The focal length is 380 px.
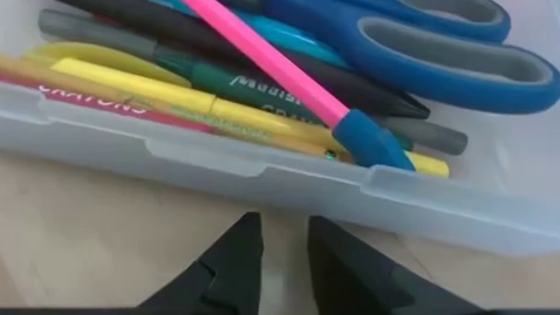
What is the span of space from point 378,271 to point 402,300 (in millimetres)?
10

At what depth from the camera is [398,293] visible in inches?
2.53

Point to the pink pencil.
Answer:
(247, 50)

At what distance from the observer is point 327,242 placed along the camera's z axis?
87 mm

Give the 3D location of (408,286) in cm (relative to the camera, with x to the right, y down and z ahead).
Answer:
(2.2, 2.2, 6.7)

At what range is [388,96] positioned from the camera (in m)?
0.126

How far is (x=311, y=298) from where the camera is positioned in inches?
4.21

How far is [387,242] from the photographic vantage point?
11.9 centimetres

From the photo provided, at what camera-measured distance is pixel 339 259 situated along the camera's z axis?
0.079 meters

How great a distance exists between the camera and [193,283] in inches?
2.52

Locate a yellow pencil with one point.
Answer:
(165, 98)

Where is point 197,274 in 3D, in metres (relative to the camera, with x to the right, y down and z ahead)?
(-0.015, 0.021, 0.068)

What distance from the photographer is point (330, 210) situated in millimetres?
114
